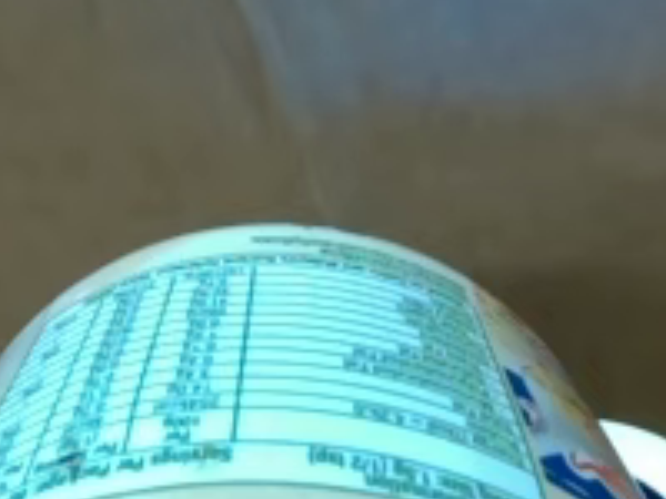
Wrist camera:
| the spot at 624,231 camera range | 17.3cm |
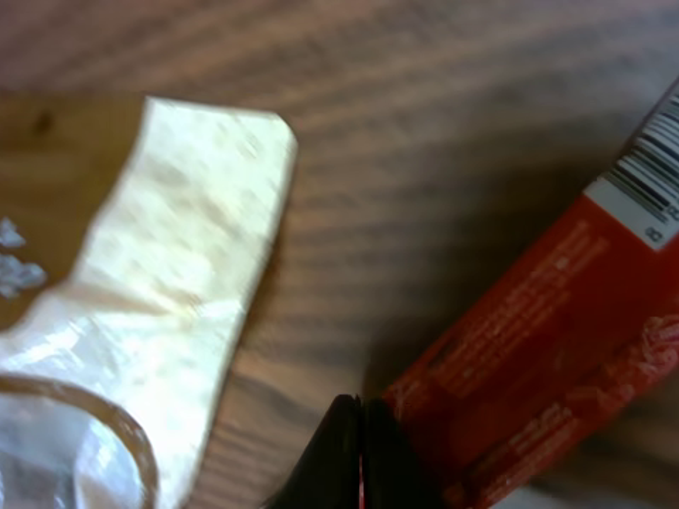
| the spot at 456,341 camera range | 8.1cm |
